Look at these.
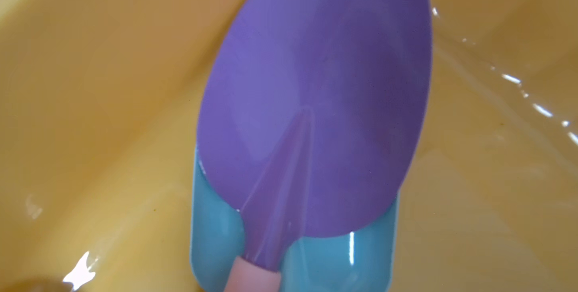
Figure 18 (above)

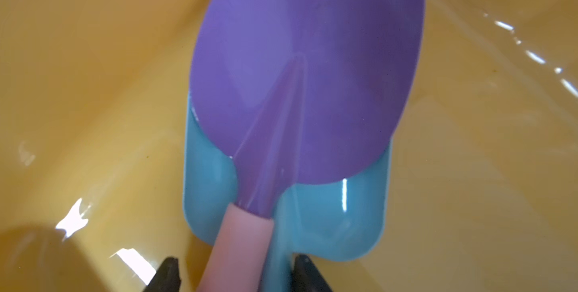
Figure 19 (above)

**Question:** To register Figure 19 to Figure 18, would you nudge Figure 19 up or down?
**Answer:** down

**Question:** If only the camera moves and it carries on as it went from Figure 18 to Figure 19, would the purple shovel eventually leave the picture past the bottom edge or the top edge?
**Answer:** the top edge

